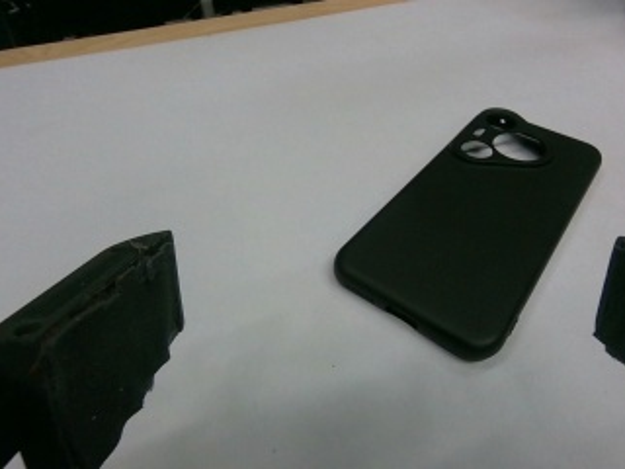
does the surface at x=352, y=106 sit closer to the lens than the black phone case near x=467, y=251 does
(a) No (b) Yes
(a)
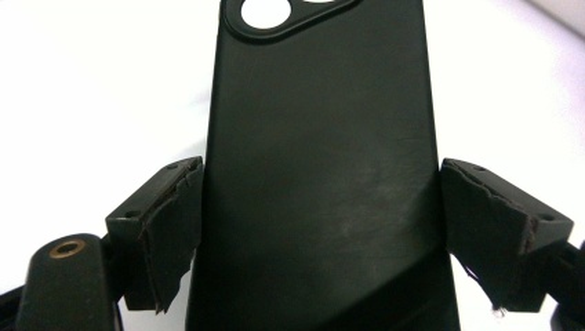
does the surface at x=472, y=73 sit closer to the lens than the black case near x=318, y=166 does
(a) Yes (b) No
(b)
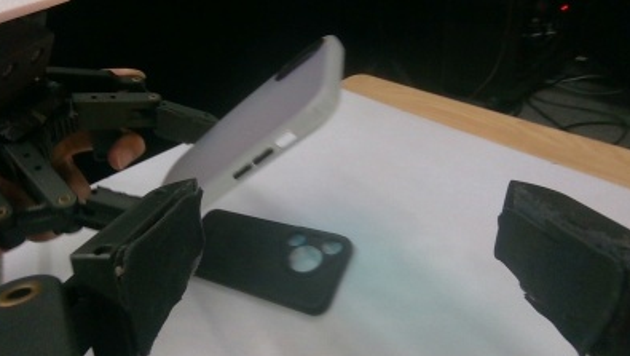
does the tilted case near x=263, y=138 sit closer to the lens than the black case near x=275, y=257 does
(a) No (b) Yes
(b)
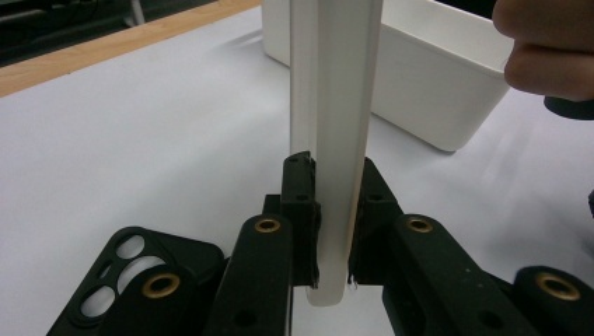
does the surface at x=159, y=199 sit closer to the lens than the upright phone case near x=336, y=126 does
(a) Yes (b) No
(b)
